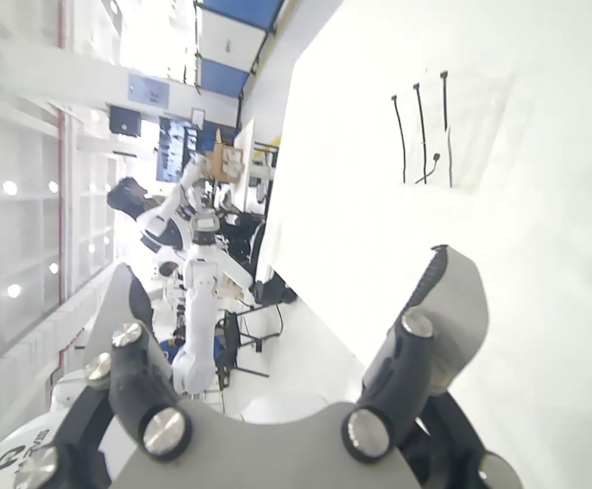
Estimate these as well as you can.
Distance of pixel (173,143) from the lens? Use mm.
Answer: 3803 mm
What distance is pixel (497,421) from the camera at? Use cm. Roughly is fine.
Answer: 21 cm
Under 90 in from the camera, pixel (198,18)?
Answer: No
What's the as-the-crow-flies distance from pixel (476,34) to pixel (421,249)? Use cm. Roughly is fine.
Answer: 21 cm
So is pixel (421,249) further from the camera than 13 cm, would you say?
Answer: Yes
